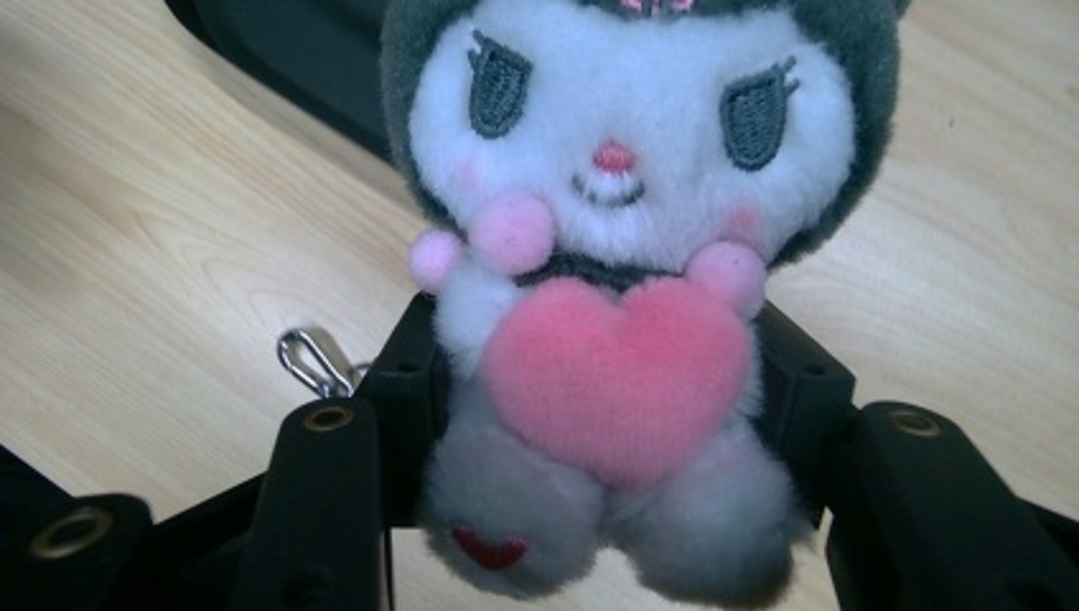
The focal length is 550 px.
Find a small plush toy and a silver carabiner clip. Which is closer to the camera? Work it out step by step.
Small plush toy: at (640, 138), depth: about 6.4 cm
Silver carabiner clip: at (334, 383), depth: about 27.1 cm
Comparison: 6.4 < 27.1
Closer: small plush toy
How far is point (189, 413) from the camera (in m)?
0.28
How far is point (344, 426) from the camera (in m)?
0.07
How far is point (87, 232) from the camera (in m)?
0.29
